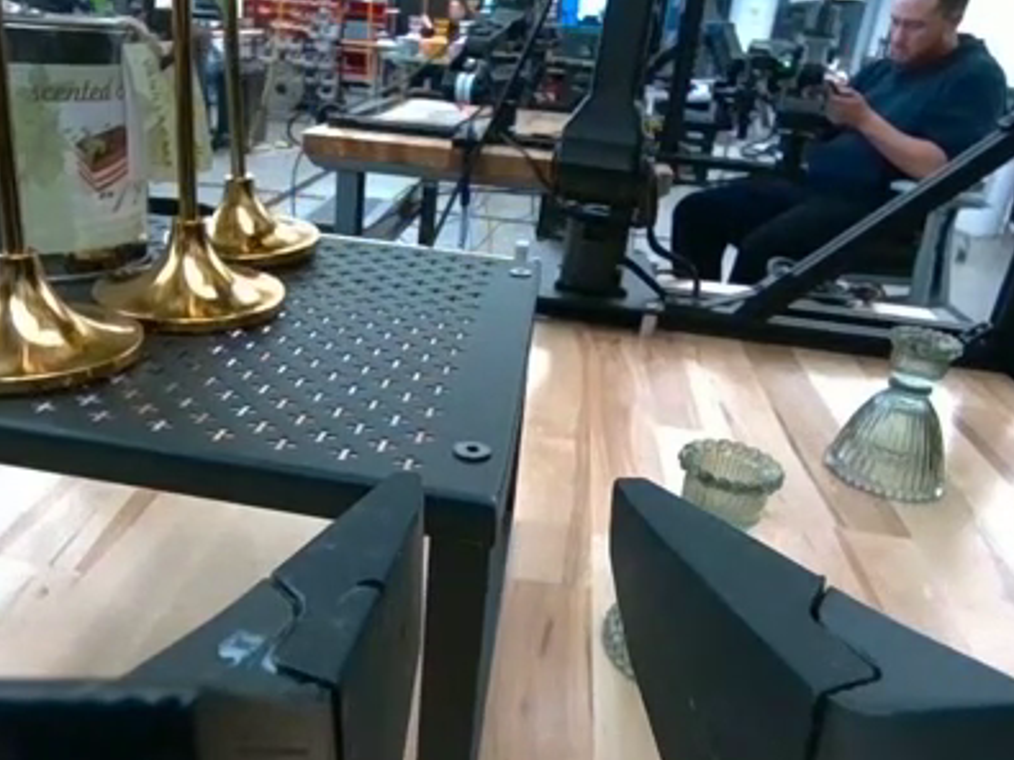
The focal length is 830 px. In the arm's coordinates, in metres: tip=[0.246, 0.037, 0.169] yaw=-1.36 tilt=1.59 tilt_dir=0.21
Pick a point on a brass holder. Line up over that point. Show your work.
Brass holder: pixel (32, 347)
Going straight down, the gripper lands: below the image
Error right in the image ≈ -0.133 m
Error up in the image ≈ 0.141 m
Image right, in the arm's axes = (cos(yaw), sin(yaw)) = (cos(-1.36), sin(-1.36)) = (0.209, -0.978)
Image up, in the arm's axes = (-sin(yaw), cos(yaw)) = (0.978, 0.209)
Move = error right × image right + error up × image up = -0.133 × (0.209, -0.978) + 0.141 × (0.978, 0.209) = (0.110, 0.160) m
New position = tip + move = (0.246, 0.037) + (0.110, 0.160) = (0.356, 0.197) m
Distance to move = √(0.110² + 0.160²) = 0.194 m
Already lined up (within 0.02 m)? 0.194 ≥ 0.02, so no
